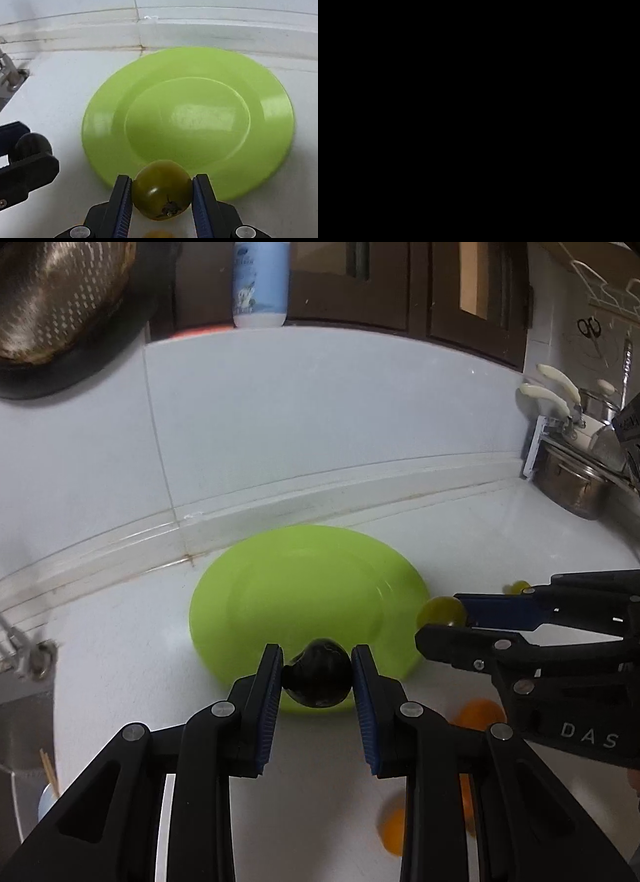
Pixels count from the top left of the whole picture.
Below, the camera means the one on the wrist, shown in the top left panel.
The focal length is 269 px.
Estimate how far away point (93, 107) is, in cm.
29.5
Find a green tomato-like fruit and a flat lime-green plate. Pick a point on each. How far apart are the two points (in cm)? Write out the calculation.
Green tomato-like fruit: pixel (162, 190), depth: about 10.8 cm
Flat lime-green plate: pixel (189, 115), depth: about 28.4 cm
Offset in the image plane: about 4.0 cm
Depth offset = 28.4 - 10.8 = 17.6 cm
Total distance = sqrt(offset in the image plane^2 + depth offset^2) = sqrt(4.0^2 + 17.6^2) = 18.0 cm
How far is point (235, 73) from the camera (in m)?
0.306
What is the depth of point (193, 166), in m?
0.238
